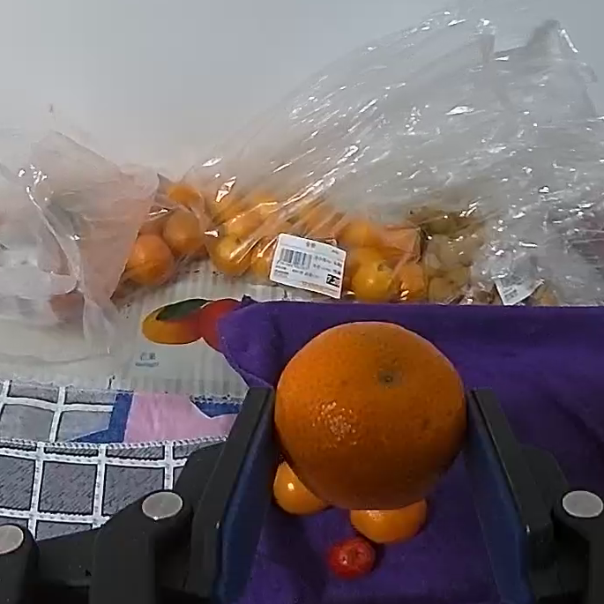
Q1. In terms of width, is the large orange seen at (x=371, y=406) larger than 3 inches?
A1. no

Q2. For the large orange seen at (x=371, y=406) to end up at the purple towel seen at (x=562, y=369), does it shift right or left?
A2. right

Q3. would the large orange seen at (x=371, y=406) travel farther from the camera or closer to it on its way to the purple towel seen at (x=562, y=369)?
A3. farther

